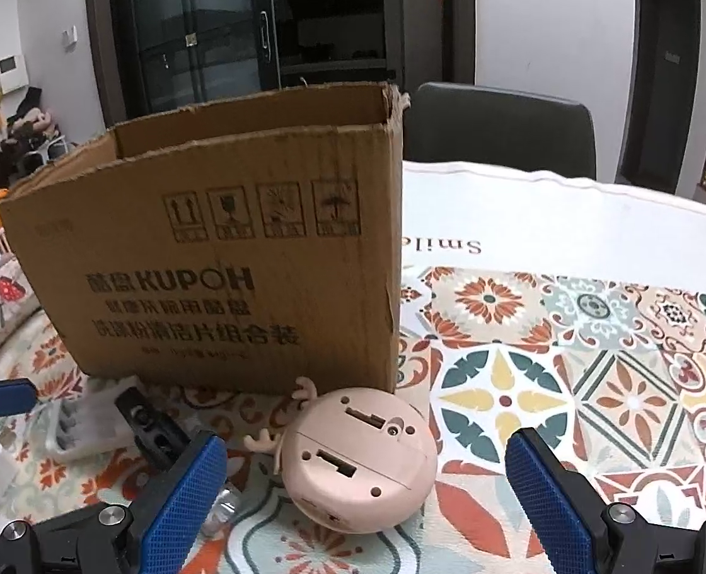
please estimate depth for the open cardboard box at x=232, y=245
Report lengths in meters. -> 0.158 meters or so.
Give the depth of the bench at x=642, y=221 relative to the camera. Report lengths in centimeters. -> That's 40.1 centimeters.
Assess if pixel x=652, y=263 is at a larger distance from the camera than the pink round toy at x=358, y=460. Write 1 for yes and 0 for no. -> 1
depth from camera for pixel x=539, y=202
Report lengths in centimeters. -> Somewhere near 43.8 centimeters.
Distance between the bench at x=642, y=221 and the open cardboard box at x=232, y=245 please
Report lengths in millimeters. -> About 496 millimeters, straight-line.
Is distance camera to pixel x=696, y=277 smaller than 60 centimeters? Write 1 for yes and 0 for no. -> 1
